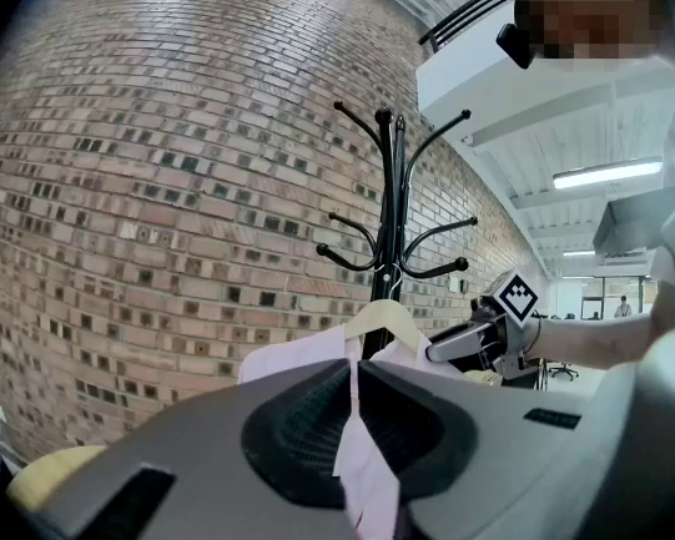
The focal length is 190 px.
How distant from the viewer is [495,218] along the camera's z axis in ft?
5.133

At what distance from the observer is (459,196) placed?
3.847 ft

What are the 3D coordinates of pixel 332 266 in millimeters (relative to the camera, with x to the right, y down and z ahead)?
(-19, -14, 703)

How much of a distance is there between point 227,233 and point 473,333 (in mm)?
647

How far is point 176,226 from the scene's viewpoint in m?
0.465

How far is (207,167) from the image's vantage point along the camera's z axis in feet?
1.638

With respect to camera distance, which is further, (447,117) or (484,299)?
(447,117)

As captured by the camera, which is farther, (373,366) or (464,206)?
(464,206)

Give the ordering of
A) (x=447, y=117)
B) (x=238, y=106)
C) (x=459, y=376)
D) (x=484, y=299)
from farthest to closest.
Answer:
(x=447, y=117)
(x=238, y=106)
(x=484, y=299)
(x=459, y=376)

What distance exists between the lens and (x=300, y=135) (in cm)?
63.9

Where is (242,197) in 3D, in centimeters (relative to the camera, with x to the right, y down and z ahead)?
(-30.6, -23.0, 55.5)

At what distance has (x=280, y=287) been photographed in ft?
2.010

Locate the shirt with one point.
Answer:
(366, 473)

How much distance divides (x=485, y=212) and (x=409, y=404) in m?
2.007

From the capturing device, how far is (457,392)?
0.062 metres

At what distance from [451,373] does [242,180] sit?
73.0 centimetres

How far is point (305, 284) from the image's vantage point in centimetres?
65.3

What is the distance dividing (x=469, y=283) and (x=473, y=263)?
16.9 cm

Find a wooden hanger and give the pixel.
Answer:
(384, 318)
